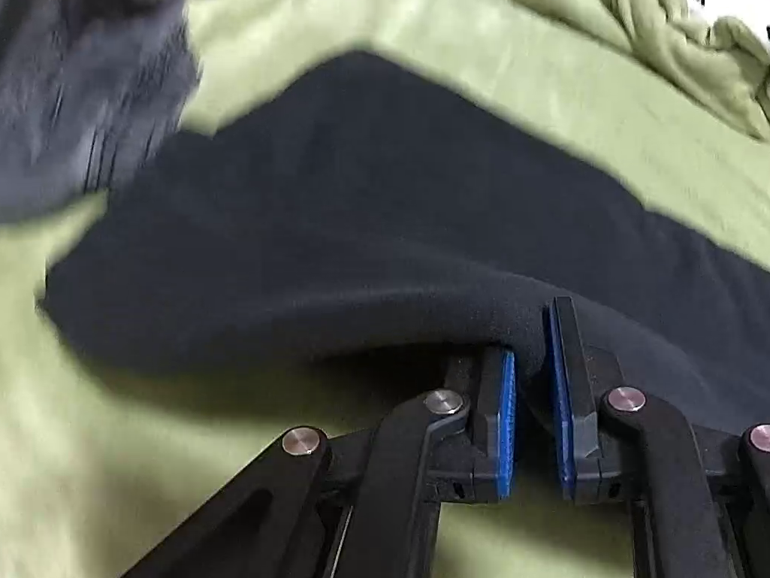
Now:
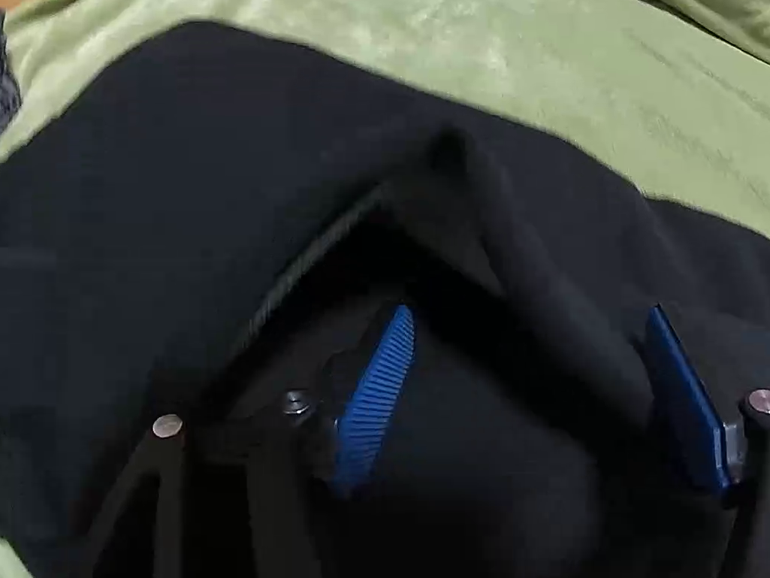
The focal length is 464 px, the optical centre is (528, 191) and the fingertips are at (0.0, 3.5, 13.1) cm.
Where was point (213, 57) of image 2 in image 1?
[384, 82]
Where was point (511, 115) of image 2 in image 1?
[570, 150]
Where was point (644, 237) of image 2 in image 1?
[646, 235]
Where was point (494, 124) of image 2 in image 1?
[563, 156]
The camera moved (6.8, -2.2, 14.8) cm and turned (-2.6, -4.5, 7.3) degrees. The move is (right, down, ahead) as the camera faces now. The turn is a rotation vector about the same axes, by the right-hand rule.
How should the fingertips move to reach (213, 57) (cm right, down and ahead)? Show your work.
In image 1: (384, 82)
Lens distortion: too large to triangulate
Depth by eye ~ 18.0 cm
Right of the camera ~ -15.3 cm
Down from the camera ~ -6.5 cm
Offset = (right, down, depth) - fingertips = (-15.3, -6.5, 18.0) - (0.0, 3.5, 13.1) = (-15.3, -10.0, 4.9) cm
Would closing now pinch that exact spot? no
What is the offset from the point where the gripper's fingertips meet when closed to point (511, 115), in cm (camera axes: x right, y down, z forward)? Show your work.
In image 1: (570, 150)
Lens distortion: small
With the camera's turn undone = (570, 150) rotated by (2.6, 4.5, -7.3) degrees = (600, 121)
Parallax in x = 600 - 511 = 89 px
Pixels from centre = 600 - 528 = 72 px
Depth = (focal length * move right - pixels from centre * move ahead) / parallax = (464 * 6.8 - 72 * 14.8) / 89 = (3155.2 - 1065.6) / 89 = 2089.6 / 89 = 23.5 cm
Right of the camera = (x - centre x) * depth / focal length = (511 - 528) * 23.5 / 464 = -0.9 cm
Down from the camera = (y - centre y) * depth / focal length = (115 - 191) * 23.5 / 464 = -3.8 cm
Offset = (right, down, depth) - fingertips = (-0.9, -3.8, 23.5) - (0.0, 3.5, 13.1) = (-0.9, -7.3, 10.4) cm
Would closing now pinch that exact spot? no
